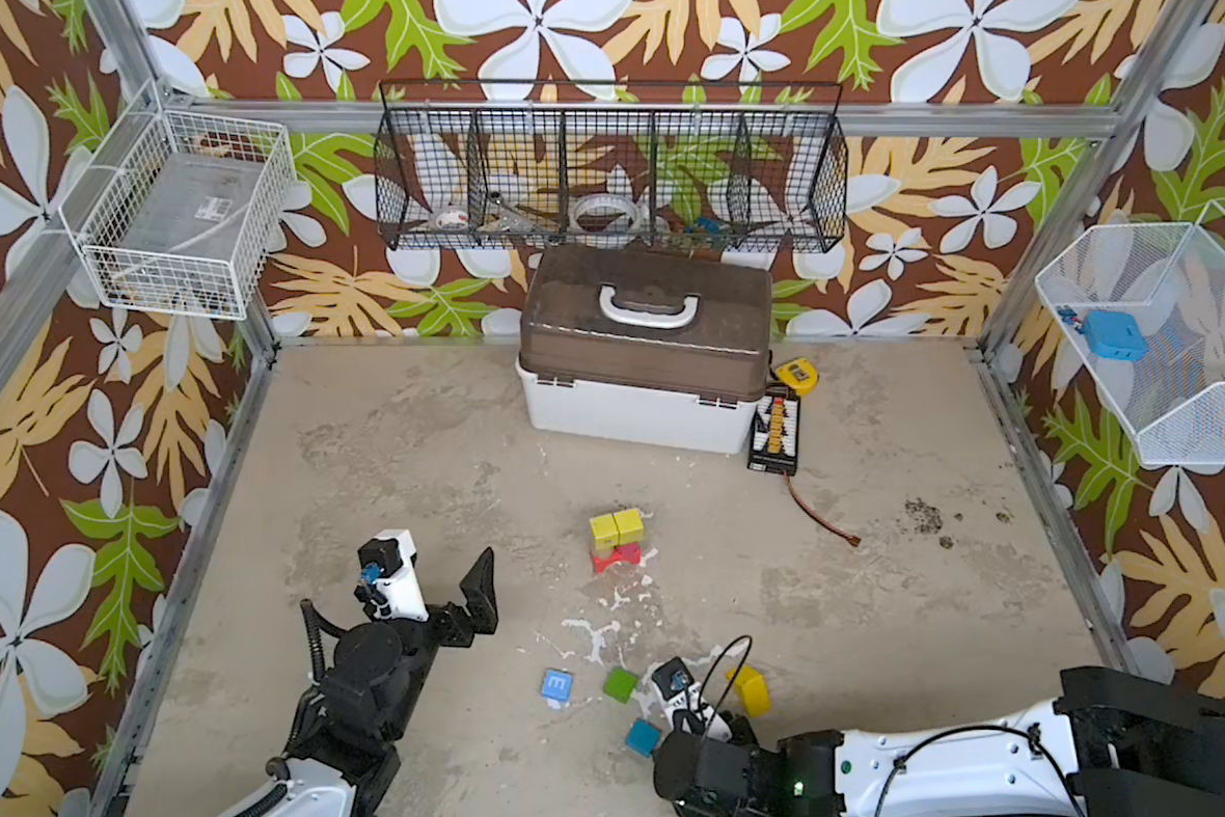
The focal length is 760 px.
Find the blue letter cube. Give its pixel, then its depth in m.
(556, 682), 0.870 m
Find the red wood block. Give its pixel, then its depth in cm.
(621, 552), 95.5 cm
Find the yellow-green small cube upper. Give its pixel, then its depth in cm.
(629, 524), 91.9 cm
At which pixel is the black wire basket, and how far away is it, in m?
(478, 163), 0.983 m
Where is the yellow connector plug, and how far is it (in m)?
(798, 374), 1.161 m
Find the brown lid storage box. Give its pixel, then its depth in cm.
(660, 349), 93.5 cm
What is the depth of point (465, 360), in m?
1.20
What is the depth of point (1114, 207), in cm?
99.2
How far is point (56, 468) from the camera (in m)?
0.78
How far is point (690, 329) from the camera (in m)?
0.97
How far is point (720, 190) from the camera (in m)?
1.02
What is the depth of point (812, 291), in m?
1.19
